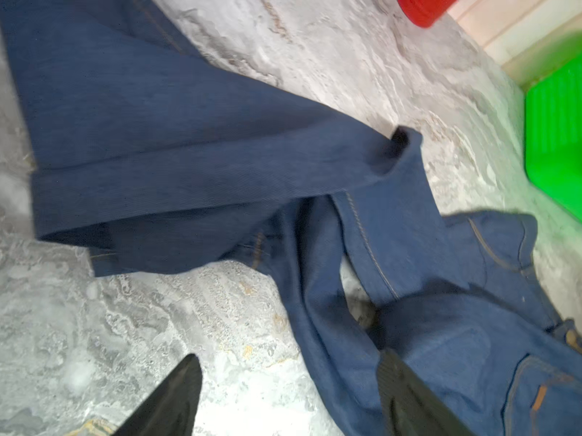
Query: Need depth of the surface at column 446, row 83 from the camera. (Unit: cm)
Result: Approximately 38.0 centimeters.
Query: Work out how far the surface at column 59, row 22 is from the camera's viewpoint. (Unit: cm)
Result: 16.7 centimeters from the camera.
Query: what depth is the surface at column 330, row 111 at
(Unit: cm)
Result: That's 24.7 centimeters.
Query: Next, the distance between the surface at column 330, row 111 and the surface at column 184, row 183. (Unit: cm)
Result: ~16.0 centimeters
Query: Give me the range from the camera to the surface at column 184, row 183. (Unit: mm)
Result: 161 millimeters, roughly.
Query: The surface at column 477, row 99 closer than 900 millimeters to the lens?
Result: Yes
